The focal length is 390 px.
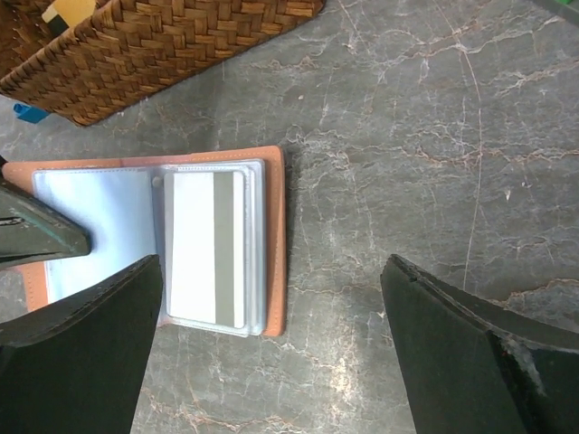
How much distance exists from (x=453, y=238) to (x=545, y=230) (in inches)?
1.34

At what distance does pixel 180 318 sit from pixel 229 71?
0.537 feet

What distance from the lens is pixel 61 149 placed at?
37.0cm

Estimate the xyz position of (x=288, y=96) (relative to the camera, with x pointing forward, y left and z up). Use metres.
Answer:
(0.234, 0.001, 0.072)

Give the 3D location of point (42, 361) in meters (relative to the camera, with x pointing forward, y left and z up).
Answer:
(0.070, 0.046, -0.027)

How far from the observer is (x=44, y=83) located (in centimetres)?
27.9

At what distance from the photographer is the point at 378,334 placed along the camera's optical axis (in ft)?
0.604

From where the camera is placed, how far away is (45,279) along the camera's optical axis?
0.710 ft

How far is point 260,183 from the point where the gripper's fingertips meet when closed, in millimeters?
68

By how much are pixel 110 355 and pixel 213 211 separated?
12.1 centimetres

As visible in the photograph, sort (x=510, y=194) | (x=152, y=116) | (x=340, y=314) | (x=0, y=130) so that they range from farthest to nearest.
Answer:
(x=0, y=130) > (x=152, y=116) > (x=340, y=314) > (x=510, y=194)

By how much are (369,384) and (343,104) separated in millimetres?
143

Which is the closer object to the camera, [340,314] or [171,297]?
[340,314]

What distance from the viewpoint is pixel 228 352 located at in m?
0.228

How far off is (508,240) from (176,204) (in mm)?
169

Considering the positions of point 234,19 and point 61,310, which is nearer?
point 61,310

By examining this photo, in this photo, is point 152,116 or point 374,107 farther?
point 152,116

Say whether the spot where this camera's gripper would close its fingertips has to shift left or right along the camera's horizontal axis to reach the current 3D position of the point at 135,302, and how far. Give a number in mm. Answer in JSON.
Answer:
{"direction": "left", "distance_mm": 40}

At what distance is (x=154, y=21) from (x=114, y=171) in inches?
3.58

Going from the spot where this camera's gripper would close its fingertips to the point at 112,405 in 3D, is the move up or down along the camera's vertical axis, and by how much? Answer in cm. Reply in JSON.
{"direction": "down", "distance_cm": 3.3}

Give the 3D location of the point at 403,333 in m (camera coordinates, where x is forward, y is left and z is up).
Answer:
(0.125, -0.036, -0.037)

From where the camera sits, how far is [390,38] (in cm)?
20.4

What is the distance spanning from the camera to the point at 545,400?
61mm

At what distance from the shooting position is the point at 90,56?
0.832 feet

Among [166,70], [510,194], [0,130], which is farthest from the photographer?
[0,130]

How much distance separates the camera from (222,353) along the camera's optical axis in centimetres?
23.0

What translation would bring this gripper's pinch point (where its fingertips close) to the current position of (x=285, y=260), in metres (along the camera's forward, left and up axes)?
(0.064, -0.005, -0.007)
